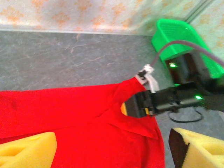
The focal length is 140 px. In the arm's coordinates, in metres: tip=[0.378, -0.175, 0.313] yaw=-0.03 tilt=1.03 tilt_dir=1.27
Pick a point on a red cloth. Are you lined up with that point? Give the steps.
Red cloth: pixel (70, 116)
Spot straight below the gripper: (64, 154)
Gap right in the image ≈ 0.001 m
Gap up in the image ≈ 0.094 m
Image right, in the arm's axes = (cos(yaw), sin(yaw)) = (cos(-0.03), sin(-0.03)) = (1.000, -0.030)
Image up, in the arm's axes = (-sin(yaw), cos(yaw)) = (0.030, 1.000)
Move = gap right × image right + gap up × image up = 0.001 × (1.000, -0.030) + 0.094 × (0.030, 1.000) = (0.004, 0.094) m
New position = tip + move = (0.378, -0.175) + (0.004, 0.094) = (0.382, -0.081) m
Length of the move = √(0.004² + 0.094²) = 0.094 m
Lined up (within 0.02 m)? 0.094 ≥ 0.02, so no
